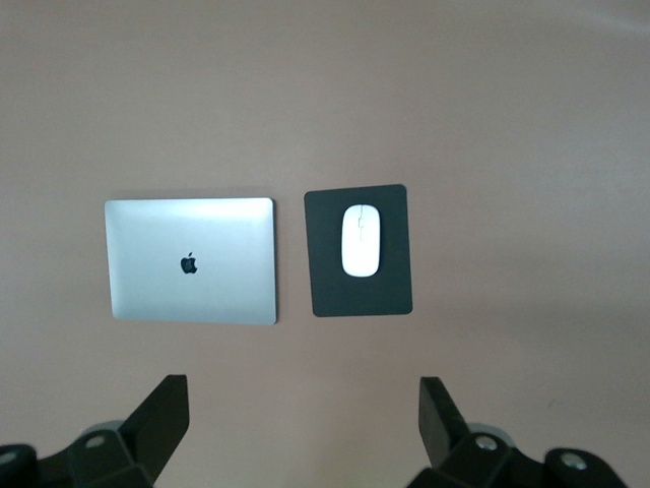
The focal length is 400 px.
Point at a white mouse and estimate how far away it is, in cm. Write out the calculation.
Position in the image: (360, 239)
Edge pixels: (359, 277), (361, 204)
Size in pixels = sqrt((361 - 359)^2 + (277 - 204)^2) = 73 px
True size: about 11.4 cm
Distance from the camera = focal length * true size / size in pixels = 400 * 11.4 / 73 = 62.5 cm
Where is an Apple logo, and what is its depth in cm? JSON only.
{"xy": [188, 266], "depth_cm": 66.9}
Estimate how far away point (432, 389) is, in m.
0.136
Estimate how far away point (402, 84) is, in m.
0.603
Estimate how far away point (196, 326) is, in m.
0.690
